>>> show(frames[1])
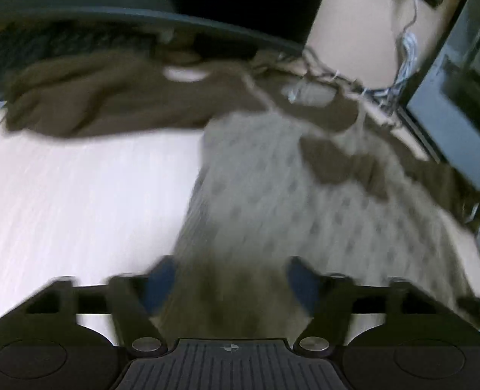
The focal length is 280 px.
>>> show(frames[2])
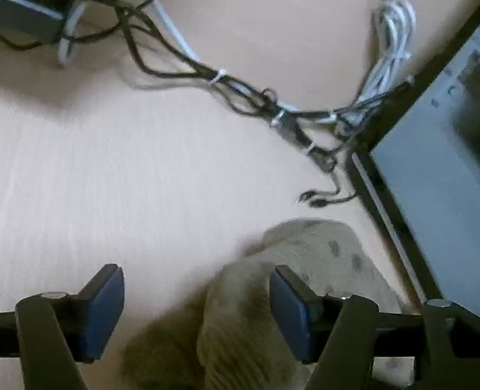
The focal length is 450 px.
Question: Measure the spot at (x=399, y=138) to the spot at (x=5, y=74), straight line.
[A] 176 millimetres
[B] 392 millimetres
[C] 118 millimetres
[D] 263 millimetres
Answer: B

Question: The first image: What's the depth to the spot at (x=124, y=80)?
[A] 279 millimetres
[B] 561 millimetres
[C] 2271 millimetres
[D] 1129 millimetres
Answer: A

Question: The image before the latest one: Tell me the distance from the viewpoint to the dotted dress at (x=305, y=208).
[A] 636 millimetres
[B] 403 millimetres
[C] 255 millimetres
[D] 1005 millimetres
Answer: C

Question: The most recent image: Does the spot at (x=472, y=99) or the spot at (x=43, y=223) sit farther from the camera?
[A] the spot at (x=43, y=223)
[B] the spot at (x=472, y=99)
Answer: B

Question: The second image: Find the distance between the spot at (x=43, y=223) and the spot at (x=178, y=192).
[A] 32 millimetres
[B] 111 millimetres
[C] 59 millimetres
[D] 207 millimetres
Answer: B

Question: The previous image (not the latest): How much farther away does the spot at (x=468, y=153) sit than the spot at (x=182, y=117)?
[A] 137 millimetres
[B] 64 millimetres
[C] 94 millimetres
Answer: C

